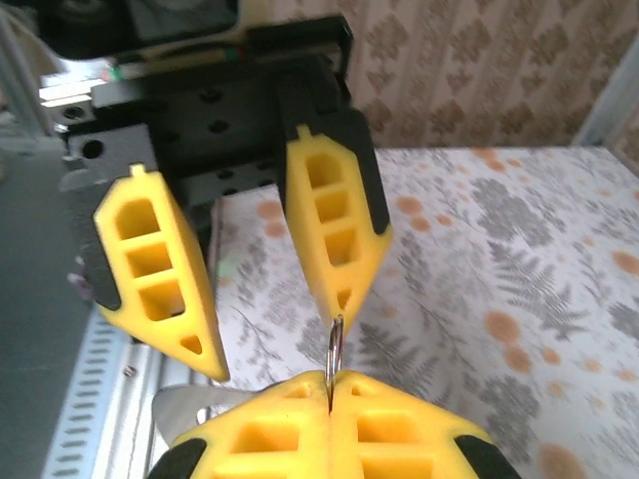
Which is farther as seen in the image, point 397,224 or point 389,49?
point 389,49

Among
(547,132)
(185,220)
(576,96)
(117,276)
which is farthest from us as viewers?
(547,132)

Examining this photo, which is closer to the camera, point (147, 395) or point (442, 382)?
point (147, 395)

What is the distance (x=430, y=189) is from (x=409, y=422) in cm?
58.5

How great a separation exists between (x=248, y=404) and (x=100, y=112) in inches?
3.67

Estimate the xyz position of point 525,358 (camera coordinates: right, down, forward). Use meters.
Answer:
(0.223, 0.129, 0.428)

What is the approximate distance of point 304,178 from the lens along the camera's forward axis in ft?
0.387

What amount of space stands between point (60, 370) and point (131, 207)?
1.204ft

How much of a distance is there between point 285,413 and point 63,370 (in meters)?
0.410

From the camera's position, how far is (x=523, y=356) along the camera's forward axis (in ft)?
1.408

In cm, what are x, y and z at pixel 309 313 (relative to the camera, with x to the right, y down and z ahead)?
(-1.2, 8.3, 45.1)

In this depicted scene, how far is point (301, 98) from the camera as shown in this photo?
12.1cm

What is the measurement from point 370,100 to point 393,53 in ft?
0.276

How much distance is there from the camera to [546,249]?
21.47 inches

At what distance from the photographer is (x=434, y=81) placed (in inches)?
27.16

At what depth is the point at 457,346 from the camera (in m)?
0.433

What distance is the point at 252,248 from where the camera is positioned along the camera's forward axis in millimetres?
512

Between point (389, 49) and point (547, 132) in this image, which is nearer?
point (389, 49)

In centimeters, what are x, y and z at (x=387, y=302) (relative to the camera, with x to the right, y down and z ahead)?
(7.9, 7.3, 46.9)

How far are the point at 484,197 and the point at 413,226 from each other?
0.470 ft

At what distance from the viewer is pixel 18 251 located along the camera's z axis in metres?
0.481

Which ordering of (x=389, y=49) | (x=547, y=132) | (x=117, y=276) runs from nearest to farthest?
(x=117, y=276)
(x=389, y=49)
(x=547, y=132)

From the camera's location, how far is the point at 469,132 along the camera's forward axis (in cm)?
77.7
